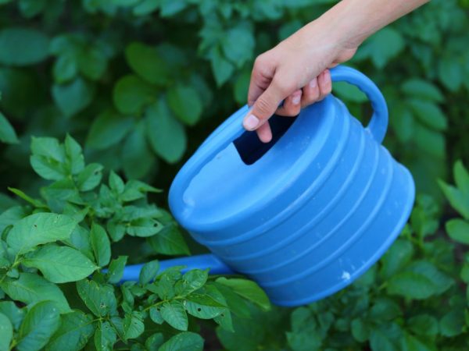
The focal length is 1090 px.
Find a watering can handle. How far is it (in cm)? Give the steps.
Position in the image: (238, 129)
Edge pixels: (172, 184), (378, 89)
Size in the image = sqrt((378 - 172)^2 + (184 - 89)^2) = 227 px
Actual size: about 29.2 cm
Depth = focal length * actual size / size in the image = 1090 * 29.2 / 227 = 140.2 cm
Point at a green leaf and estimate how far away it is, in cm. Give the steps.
Position in the image: (60, 264)
Edge pixels: (24, 259), (95, 269)
Size in the image = sqrt((95 - 24)^2 + (269 - 259)^2) = 72 px
Actual size: about 8.4 cm
Depth = focal length * actual size / size in the image = 1090 * 8.4 / 72 = 127.2 cm
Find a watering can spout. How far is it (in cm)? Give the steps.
Position in the image: (183, 261)
Edge pixels: (123, 271), (230, 268)
Size in the image = sqrt((230 - 123)^2 + (271 - 268)^2) = 107 px
Actual size: about 14.7 cm
Depth = focal length * actual size / size in the image = 1090 * 14.7 / 107 = 149.7 cm
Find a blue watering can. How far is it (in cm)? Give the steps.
Position in the image: (295, 200)
Edge pixels: (126, 267), (400, 164)
Size in the image = sqrt((400 - 126)^2 + (267 - 164)^2) = 293 px
Actual size: about 38.5 cm
Depth = focal length * actual size / size in the image = 1090 * 38.5 / 293 = 143.2 cm
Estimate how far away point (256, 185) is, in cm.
140.1
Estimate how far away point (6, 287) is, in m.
1.257
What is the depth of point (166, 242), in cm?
150.0
